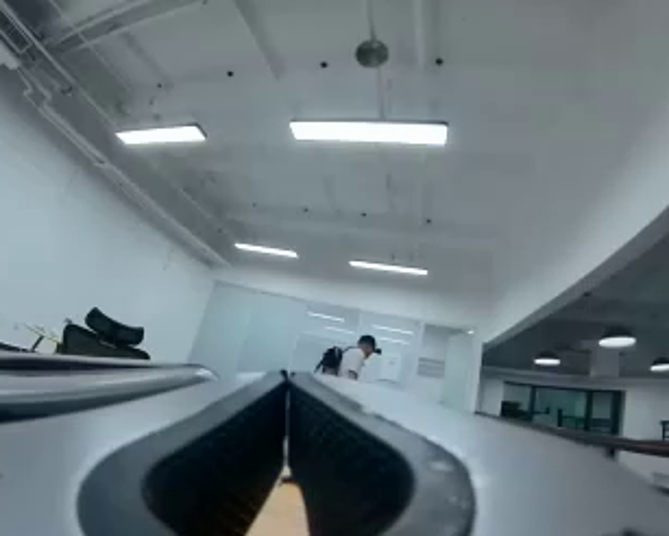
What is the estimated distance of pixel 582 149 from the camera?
2427 mm

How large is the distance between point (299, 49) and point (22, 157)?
3.680 m

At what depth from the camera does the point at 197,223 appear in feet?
19.071

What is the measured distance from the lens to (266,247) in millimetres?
6261

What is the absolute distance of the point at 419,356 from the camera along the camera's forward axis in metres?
6.383

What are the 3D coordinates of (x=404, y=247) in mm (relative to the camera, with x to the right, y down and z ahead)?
(1346, -380, 6313)

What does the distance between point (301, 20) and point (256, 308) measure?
564.6 cm

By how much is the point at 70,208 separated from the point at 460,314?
6.836 m

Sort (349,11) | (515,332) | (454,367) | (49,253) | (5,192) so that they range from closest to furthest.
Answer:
(349,11)
(5,192)
(49,253)
(515,332)
(454,367)

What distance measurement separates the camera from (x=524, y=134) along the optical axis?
10.204 ft

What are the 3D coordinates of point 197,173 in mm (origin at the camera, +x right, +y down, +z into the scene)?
(-2394, -1618, 5216)

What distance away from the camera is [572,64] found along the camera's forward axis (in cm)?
217.6

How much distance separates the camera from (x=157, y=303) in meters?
5.821

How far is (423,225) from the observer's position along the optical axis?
546.3 cm

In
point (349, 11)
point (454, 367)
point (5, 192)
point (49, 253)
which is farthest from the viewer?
point (454, 367)

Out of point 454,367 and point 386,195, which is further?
point 454,367

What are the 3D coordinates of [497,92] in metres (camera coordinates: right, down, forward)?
(1.603, -1.596, 2.702)

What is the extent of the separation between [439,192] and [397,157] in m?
0.953

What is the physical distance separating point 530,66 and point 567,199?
4.210 feet

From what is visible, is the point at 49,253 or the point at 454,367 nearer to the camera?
the point at 49,253

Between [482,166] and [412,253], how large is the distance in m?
2.873

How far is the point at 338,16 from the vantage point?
7.380 ft

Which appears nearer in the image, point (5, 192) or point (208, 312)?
point (5, 192)
